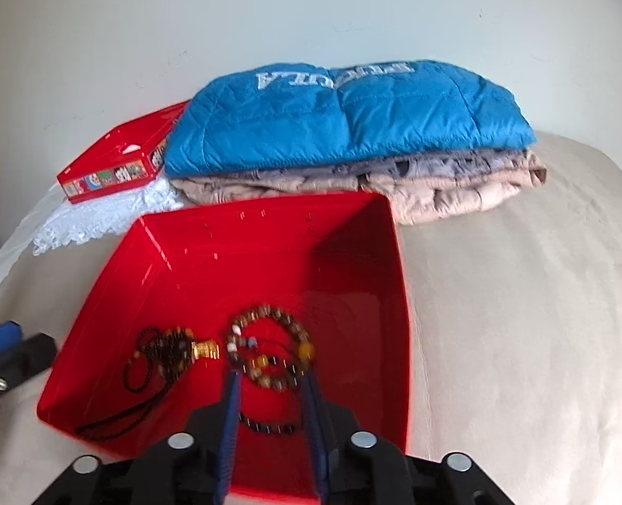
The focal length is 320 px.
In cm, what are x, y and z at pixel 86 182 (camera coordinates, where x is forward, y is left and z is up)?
(45.4, 38.9, 14.0)

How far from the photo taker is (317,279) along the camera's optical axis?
29.1cm

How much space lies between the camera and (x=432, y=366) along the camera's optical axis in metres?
0.21

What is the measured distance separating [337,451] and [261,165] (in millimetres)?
336

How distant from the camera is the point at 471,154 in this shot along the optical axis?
33.8cm

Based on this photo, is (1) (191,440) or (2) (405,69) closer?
(1) (191,440)

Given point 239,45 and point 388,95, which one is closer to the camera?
point 388,95

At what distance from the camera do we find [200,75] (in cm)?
55.7

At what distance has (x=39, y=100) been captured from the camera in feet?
1.82

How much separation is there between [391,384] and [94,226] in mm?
464

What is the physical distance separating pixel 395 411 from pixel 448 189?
25.5cm

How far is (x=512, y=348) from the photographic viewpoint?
0.699ft

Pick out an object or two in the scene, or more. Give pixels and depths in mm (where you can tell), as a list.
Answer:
- dark bracelet [263,426]
- big red tray [245,262]: 321 mm
- folded blue quilted jacket [348,112]: 338 mm

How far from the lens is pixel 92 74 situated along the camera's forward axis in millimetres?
531

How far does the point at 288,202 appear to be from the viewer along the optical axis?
11.07 inches

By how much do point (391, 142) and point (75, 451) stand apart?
17.06 inches

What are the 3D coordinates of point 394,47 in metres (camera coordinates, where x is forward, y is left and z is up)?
(0.490, -0.166, 0.385)

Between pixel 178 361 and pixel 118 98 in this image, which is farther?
pixel 118 98
